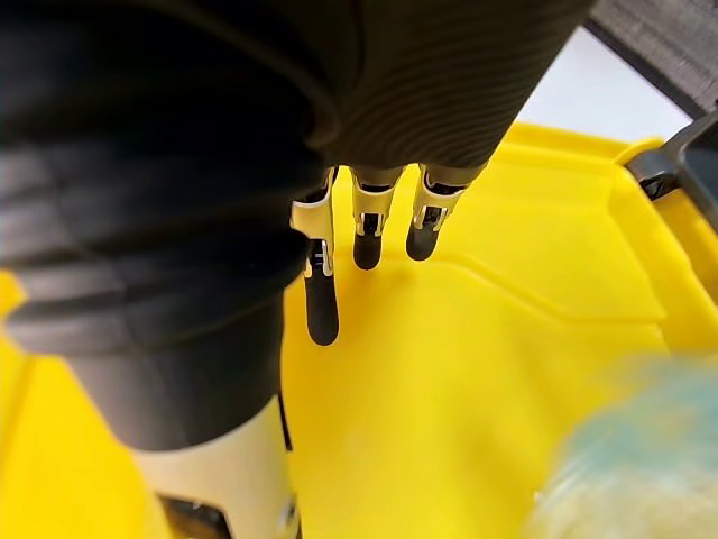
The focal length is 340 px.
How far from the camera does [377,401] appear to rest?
177mm

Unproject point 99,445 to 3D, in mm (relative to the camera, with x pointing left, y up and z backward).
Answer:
(110, -72, -150)

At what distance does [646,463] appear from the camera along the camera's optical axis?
0.560 feet

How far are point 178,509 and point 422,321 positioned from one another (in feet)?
0.528

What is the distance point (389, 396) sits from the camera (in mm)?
180

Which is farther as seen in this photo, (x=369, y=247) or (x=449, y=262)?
(x=449, y=262)

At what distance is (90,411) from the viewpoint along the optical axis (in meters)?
0.155

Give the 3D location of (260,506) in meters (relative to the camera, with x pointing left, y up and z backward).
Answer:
(0.017, -0.044, -0.067)

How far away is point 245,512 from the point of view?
2.56 inches

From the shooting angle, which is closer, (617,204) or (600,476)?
(600,476)

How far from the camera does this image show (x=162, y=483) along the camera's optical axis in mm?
63

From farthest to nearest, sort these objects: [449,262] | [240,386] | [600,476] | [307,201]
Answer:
1. [449,262]
2. [600,476]
3. [307,201]
4. [240,386]

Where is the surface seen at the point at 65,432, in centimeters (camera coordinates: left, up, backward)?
(12.4, -6.6, -14.8)

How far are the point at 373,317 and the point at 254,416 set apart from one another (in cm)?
13.8

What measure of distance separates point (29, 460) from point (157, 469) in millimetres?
134

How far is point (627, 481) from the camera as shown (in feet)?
0.543

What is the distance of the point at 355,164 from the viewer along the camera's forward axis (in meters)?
0.079

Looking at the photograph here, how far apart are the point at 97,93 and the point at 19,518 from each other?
18.2 cm

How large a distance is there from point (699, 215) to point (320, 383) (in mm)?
306

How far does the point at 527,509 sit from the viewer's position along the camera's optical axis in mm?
167

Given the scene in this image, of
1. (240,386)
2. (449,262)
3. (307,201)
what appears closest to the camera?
(240,386)

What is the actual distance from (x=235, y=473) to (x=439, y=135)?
78 mm

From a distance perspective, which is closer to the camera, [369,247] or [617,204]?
[369,247]
